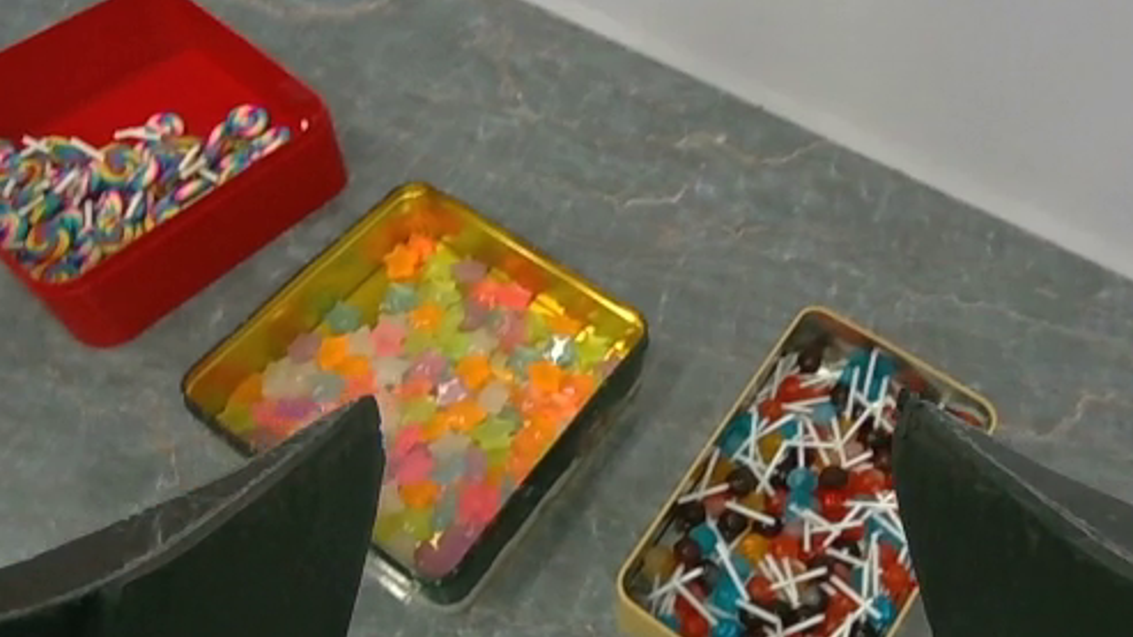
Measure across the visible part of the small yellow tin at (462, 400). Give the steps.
True size ≈ 17.7 cm
Edges: (300, 271), (564, 482)
Apparent size = √((564 - 300)² + (482 - 271)²) = 338 px
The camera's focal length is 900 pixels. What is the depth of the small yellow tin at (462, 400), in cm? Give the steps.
Distance = focal length × true size / apparent size = 900 × 17.7 / 338 = 47.1 cm
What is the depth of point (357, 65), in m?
0.629
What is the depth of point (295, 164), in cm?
52.0
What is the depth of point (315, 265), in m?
0.469
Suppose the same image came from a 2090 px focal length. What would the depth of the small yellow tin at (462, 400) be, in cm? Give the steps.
Distance = focal length × true size / apparent size = 2090 × 17.7 / 338 = 109.4 cm
